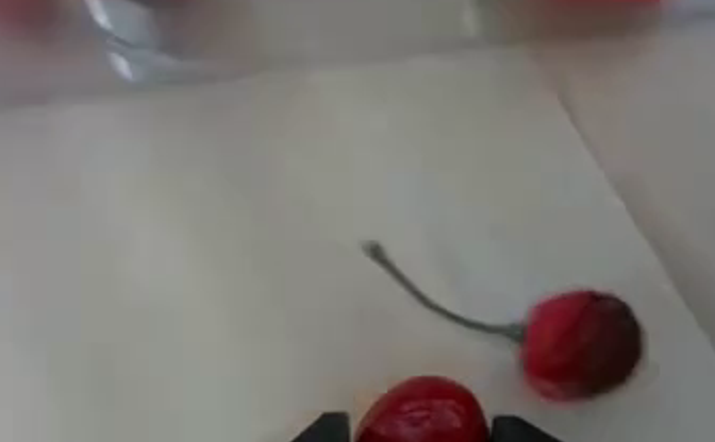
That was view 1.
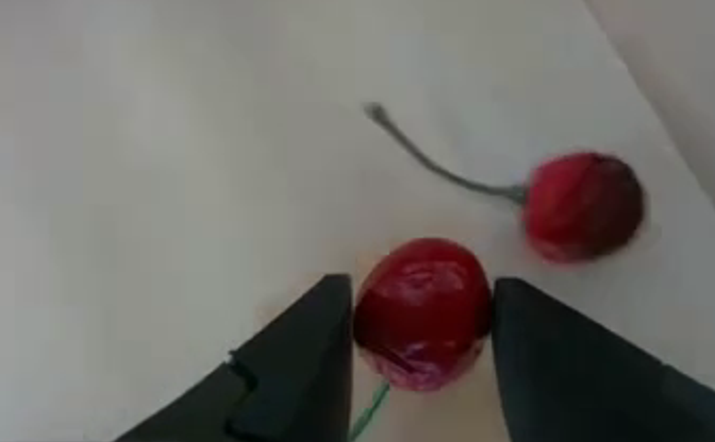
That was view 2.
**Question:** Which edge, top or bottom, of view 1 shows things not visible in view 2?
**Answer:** top

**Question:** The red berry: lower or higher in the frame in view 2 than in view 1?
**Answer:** higher

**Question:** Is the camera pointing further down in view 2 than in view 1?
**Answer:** yes

